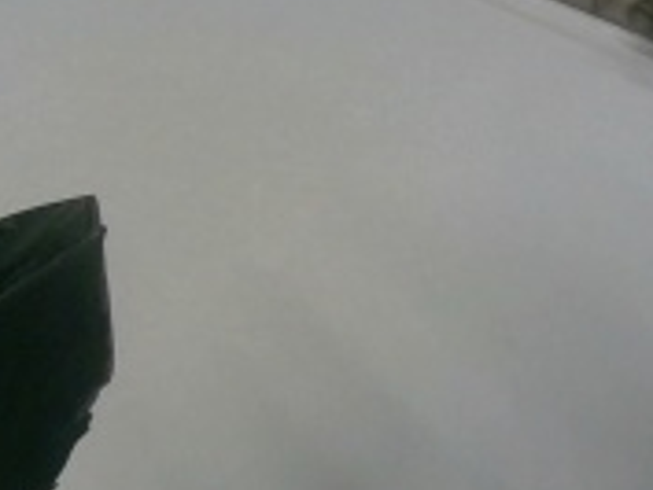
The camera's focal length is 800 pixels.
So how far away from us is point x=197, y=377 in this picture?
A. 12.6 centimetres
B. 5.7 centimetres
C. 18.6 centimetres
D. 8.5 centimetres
C

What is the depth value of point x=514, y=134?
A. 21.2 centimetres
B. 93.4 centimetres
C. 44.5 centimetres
A

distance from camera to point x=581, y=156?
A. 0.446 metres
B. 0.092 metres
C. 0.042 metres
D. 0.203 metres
D

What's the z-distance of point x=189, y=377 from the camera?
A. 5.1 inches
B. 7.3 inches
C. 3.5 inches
B

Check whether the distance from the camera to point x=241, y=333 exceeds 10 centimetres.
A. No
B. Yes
B

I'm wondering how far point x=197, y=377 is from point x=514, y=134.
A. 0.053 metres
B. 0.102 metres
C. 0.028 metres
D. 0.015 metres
B

